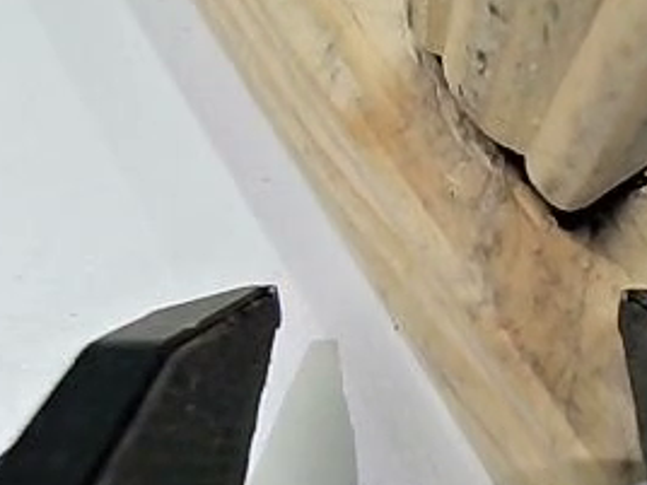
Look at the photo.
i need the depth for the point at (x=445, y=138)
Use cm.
11.5cm.

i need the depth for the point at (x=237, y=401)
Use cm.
8.9cm.

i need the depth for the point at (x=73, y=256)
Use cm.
13.0cm.

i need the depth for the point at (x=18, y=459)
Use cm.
6.6cm.

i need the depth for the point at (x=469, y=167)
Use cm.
11.2cm.

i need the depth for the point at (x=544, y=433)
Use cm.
9.6cm.

